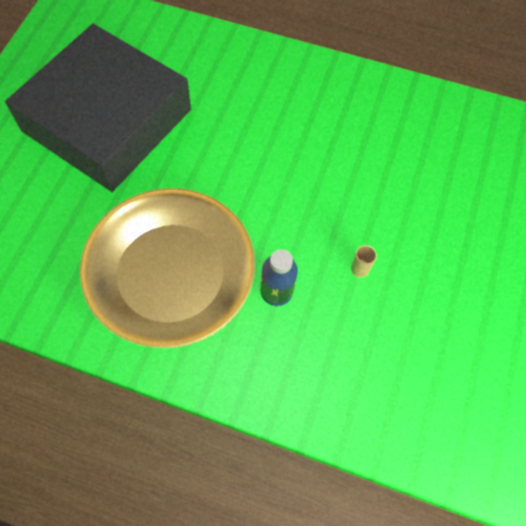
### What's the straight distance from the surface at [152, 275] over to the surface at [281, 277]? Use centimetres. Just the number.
21.9

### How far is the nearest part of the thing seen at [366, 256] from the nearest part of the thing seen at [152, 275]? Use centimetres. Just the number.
15.2

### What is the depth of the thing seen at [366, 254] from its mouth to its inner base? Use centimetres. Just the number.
4.7

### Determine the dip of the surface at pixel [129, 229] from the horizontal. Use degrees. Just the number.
23

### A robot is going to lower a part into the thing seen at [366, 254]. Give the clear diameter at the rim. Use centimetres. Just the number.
2.8

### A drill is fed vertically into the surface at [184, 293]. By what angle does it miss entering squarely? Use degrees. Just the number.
0

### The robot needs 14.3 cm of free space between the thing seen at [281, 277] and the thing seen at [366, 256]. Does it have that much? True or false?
false

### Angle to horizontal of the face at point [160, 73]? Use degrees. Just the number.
0

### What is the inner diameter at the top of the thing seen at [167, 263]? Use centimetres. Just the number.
26.1

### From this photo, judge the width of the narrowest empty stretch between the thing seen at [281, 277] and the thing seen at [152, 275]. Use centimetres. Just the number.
1.1

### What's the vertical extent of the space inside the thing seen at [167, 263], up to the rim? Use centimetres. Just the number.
3.3

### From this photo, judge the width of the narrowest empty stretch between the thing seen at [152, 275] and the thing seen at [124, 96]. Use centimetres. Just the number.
4.6

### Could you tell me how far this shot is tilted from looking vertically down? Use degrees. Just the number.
25

